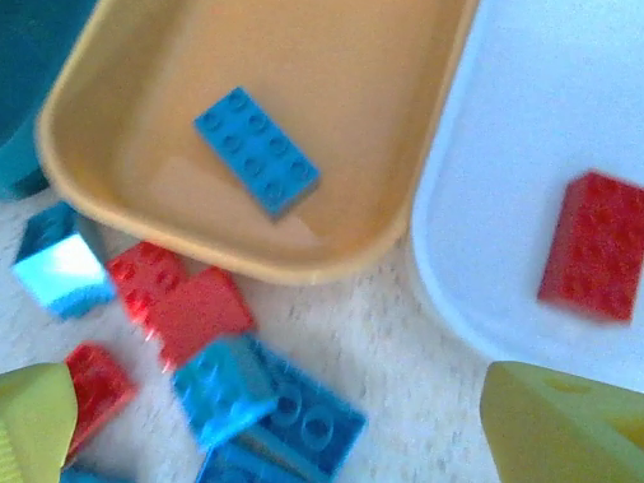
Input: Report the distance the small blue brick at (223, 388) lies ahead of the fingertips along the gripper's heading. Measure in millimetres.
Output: Estimated 73 mm.
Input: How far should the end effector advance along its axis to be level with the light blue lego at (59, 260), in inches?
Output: 4.8 in forward.
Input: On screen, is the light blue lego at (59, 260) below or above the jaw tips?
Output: In the shot, the light blue lego at (59, 260) is above the jaw tips.
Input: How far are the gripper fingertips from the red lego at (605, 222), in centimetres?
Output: Around 19.9 cm to the red lego at (605, 222).
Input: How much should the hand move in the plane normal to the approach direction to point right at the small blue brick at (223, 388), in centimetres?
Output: Shift 1.9 cm to the left and 7.7 cm down.
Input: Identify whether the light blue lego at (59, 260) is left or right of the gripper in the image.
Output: Left.
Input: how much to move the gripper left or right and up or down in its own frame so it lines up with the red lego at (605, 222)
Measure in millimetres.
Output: The sideways and vertical offset from the gripper's axis to the red lego at (605, 222) is 149 mm to the right and 34 mm down.
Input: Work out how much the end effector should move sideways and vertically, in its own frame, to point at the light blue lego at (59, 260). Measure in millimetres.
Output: The sideways and vertical offset from the gripper's axis to the light blue lego at (59, 260) is 97 mm to the left and 51 mm down.
